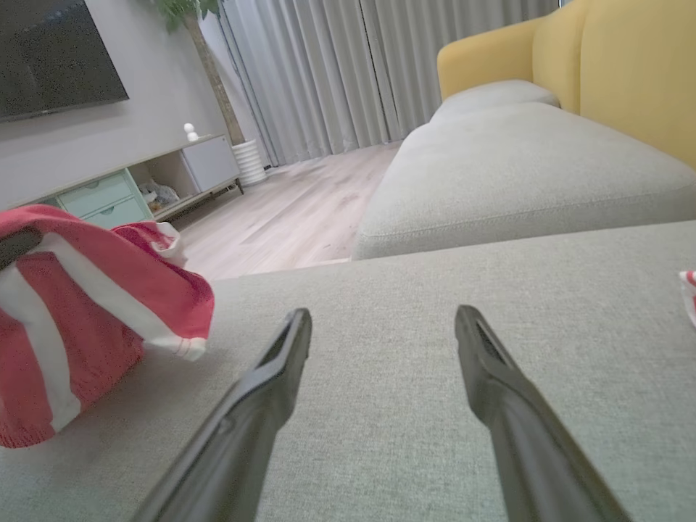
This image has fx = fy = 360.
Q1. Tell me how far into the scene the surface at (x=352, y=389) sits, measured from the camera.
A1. ~0.7 feet

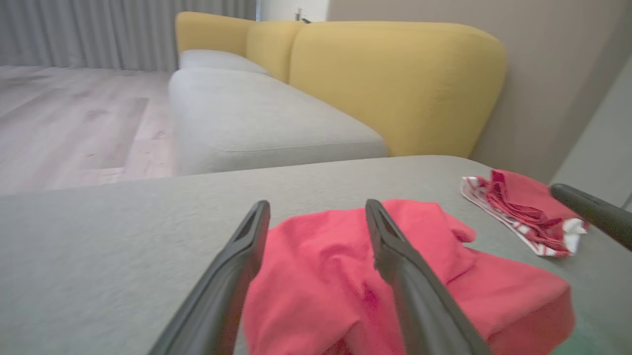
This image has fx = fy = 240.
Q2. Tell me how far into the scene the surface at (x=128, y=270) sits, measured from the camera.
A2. ~0.6 feet

